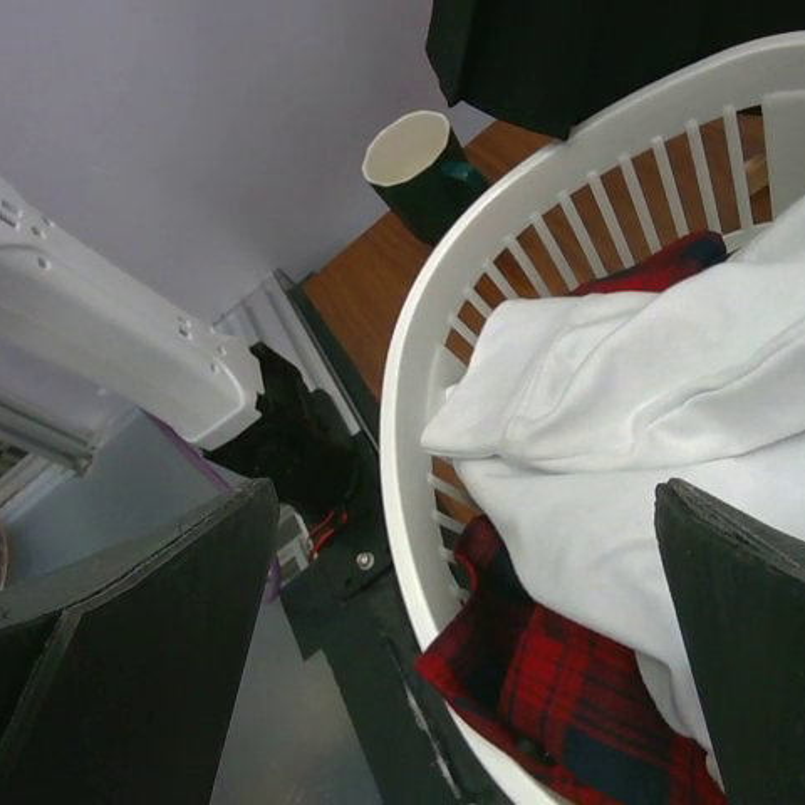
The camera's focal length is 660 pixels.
> Which half of the photo should I crop off to keep the part of the red plaid cloth at pixel <589, 705>, right or left?
A: right
B: left
B: left
> Suppose the lens faces south horizontally: is the white garment at pixel <706, 386> more to the west or east of the image centre?
A: west
B: east
A: west
